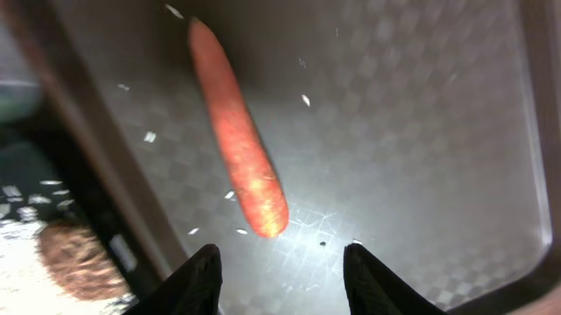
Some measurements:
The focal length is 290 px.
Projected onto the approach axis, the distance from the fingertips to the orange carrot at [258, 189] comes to 7 cm.
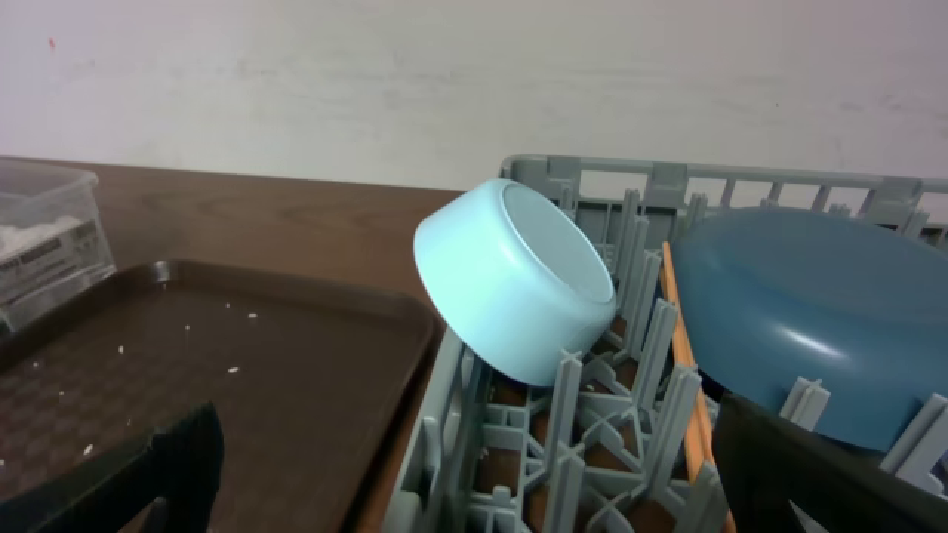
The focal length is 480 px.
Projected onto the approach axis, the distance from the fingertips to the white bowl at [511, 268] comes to 13 cm.
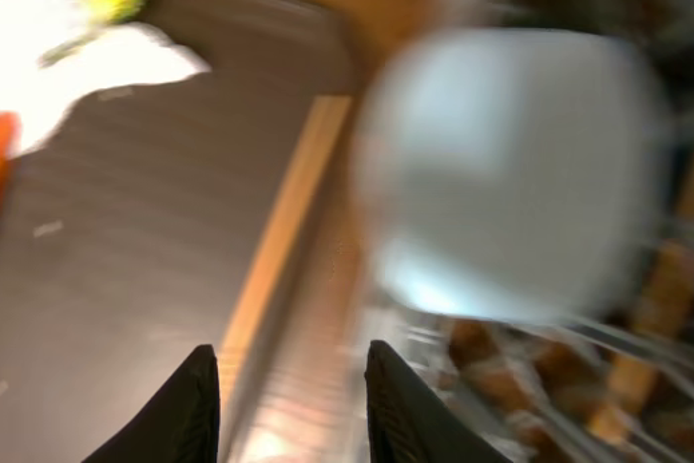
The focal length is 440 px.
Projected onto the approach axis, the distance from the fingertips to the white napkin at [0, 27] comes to 21 cm.
